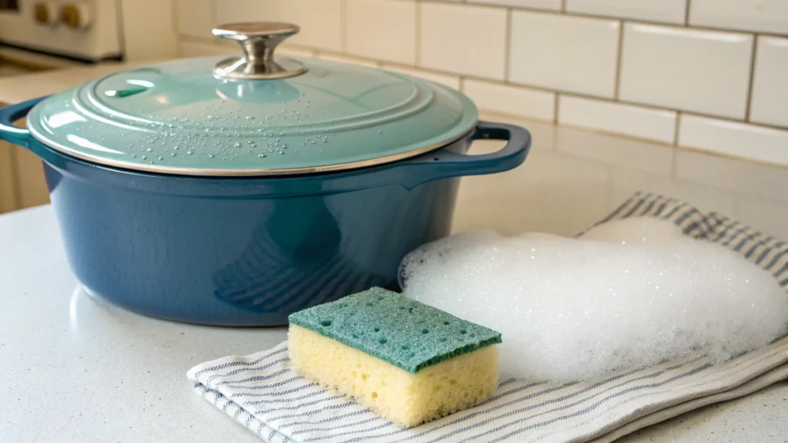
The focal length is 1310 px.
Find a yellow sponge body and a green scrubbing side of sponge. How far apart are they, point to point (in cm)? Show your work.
Yellow sponge body: pixel (395, 380), depth ≈ 64.6 cm
Green scrubbing side of sponge: pixel (395, 328), depth ≈ 67.2 cm
Difference across the image ≈ 2.3 cm
Depth difference = 67.2 - 64.6 = 2.6 cm
Distance = √(difference across the image² + depth difference²) = √(2.3² + 2.6²) = 3.5 cm
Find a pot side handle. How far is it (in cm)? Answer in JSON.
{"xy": [467, 161], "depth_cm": 74.0}
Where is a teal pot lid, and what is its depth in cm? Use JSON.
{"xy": [252, 115], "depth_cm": 74.0}
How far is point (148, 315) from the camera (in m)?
0.78
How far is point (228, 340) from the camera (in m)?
0.76
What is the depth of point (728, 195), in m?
0.96
